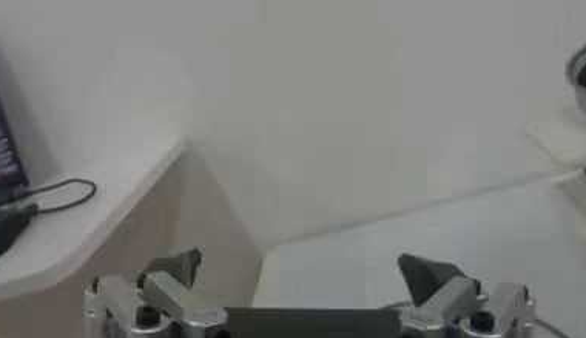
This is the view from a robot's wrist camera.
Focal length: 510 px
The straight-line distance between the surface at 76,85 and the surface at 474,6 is 570 millimeters.
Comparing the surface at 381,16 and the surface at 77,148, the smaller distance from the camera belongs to the surface at 381,16.
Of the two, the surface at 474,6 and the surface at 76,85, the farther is the surface at 76,85.
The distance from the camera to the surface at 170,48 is 709 millimeters.
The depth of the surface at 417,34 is 664 millimeters.
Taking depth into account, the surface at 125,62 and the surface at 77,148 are 160 millimeters apart.
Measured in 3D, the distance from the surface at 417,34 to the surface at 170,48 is 340 millimeters.
